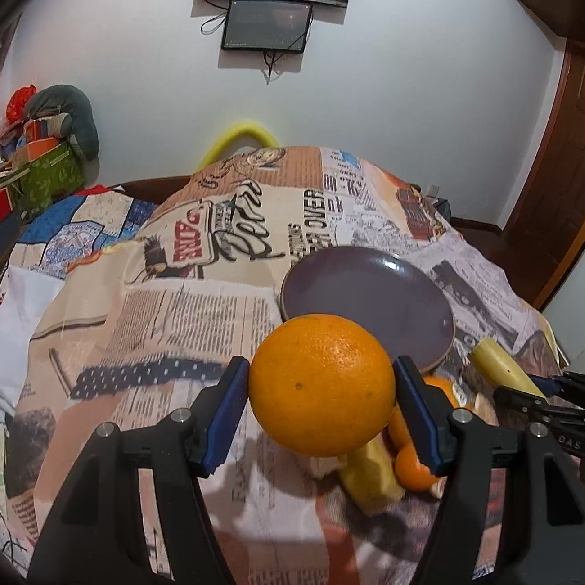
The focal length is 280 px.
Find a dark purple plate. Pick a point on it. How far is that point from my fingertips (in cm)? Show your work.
Where the fingertips would meet: at (322, 362), depth ≈ 13.1 cm
Dark purple plate: at (368, 287), depth ≈ 32.7 cm
Forward = object depth − fingertip depth = 32.7 − 13.1 = 19.6 cm
Right of the fingertips ≈ 5.4 cm
Down from the fingertips ≈ -3.9 cm
Total distance = √(forward² + right² + down²) = √(19.6² + 5.4² + (-3.9)²) = 20.7 cm
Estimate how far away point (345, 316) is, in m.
0.29
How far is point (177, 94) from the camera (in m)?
0.98
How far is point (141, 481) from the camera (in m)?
0.13
